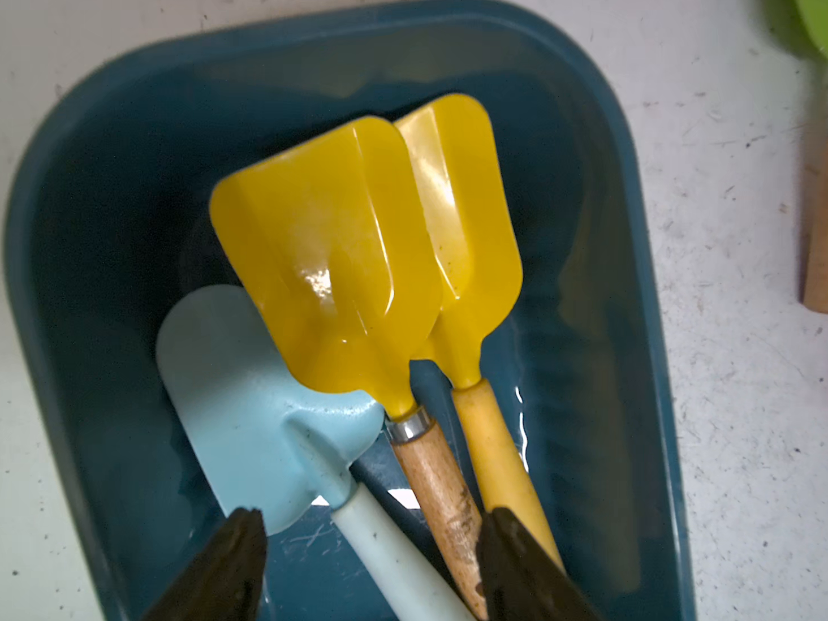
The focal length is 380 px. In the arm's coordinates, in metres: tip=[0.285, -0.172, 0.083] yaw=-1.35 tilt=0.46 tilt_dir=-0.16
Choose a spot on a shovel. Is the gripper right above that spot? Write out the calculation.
Shovel: at (277, 439)
Going straight down, the gripper lands at: (345, 437)
Offset right in the image ~ -0.027 m
Offset up in the image ~ 0.000 m
Image right, in the arm's axes = (cos(yaw), sin(yaw)) = (cos(-1.35), sin(-1.35)) = (0.219, -0.976)
Image up, in the arm's axes = (-sin(yaw), cos(yaw)) = (0.976, 0.219)
Move = offset right * image right + offset up * image up = -0.027 * (0.219, -0.976) + 0.000 * (0.976, 0.219) = (-0.006, 0.026) m
Goal = tip + move = (0.285, -0.172) + (-0.006, 0.026) = (0.279, -0.146) m
Distance to move = sqrt((-0.006)**2 + 0.026**2) = 0.027 m
Lined up (within 0.02 m)? 0.027 >= 0.02, so no
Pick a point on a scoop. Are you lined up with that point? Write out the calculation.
Scoop: at (315, 215)
Going straight down, the gripper lands at: (345, 437)
Offset right in the image ~ -0.012 m
Offset up in the image ~ 0.078 m
Image right, in the arm's axes = (cos(yaw), sin(yaw)) = (cos(-1.35), sin(-1.35)) = (0.219, -0.976)
Image up, in the arm's axes = (-sin(yaw), cos(yaw)) = (0.976, 0.219)
Move = offset right * image right + offset up * image up = -0.012 * (0.219, -0.976) + 0.078 * (0.976, 0.219) = (0.073, 0.029) m
Goal = tip + move = (0.285, -0.172) + (0.073, 0.029) = (0.358, -0.143) m
Distance to move = sqrt(0.073**2 + 0.029**2) = 0.079 m
Lined up (within 0.02 m)? 0.079 >= 0.02, so no
